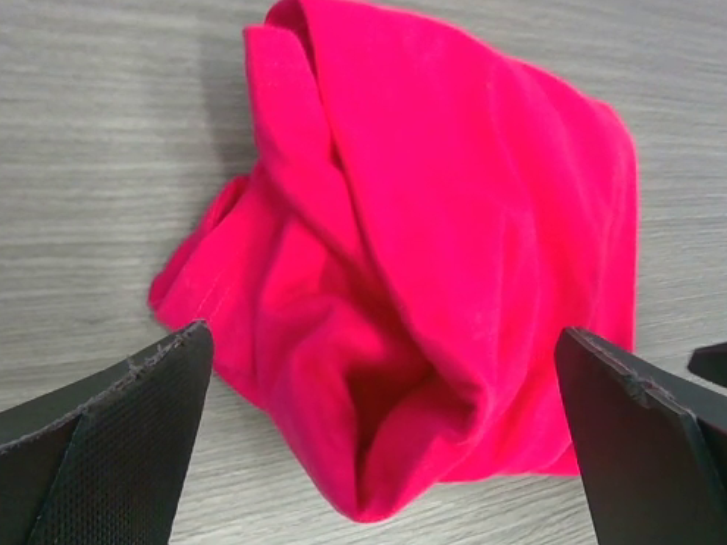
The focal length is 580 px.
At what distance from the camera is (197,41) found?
0.859ft

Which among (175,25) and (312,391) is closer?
(312,391)

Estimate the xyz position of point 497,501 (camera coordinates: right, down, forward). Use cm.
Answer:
(6.6, 11.3, 28.1)

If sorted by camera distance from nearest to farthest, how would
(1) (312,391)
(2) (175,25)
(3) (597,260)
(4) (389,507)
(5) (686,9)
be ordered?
(4) (389,507) < (1) (312,391) < (2) (175,25) < (3) (597,260) < (5) (686,9)

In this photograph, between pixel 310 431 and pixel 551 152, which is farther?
pixel 551 152

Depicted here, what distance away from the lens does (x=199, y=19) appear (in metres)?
0.264

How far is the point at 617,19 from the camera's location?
1.232ft

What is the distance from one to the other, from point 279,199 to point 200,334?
0.090 meters

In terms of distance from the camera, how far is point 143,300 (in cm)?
23.6

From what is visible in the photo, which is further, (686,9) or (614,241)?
(686,9)

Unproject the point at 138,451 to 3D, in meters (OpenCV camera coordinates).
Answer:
(-0.041, 0.033, 0.107)

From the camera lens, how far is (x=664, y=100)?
1.251 feet

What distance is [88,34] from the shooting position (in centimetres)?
24.5

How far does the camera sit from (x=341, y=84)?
0.713 ft

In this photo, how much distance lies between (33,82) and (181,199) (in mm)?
71

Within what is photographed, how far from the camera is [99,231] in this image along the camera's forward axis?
0.767 ft

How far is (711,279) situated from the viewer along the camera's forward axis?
0.370m

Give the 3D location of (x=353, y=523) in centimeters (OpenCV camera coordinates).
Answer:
(-0.4, 11.0, 25.3)

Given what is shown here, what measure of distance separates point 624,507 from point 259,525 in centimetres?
17.2

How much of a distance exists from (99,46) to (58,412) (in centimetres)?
20.3

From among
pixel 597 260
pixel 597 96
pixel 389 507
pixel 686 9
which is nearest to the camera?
pixel 389 507

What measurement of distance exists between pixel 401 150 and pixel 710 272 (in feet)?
0.884

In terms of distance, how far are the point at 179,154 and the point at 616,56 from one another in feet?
0.945
